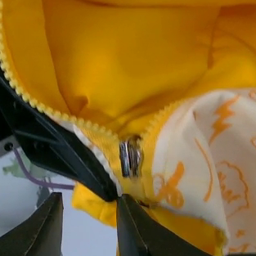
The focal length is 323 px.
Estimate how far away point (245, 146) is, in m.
0.142
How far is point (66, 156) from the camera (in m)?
0.174
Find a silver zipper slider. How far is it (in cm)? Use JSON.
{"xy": [131, 156], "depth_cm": 14.1}
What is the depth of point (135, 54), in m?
0.151
